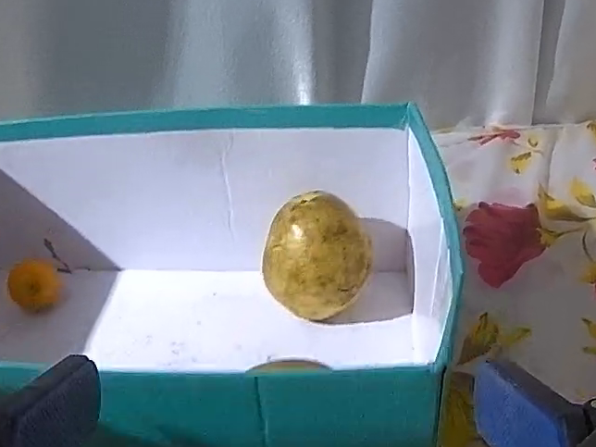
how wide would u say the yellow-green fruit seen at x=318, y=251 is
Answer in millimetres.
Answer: Maybe 56mm.
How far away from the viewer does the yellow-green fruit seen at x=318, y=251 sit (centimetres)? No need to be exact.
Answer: About 33cm.
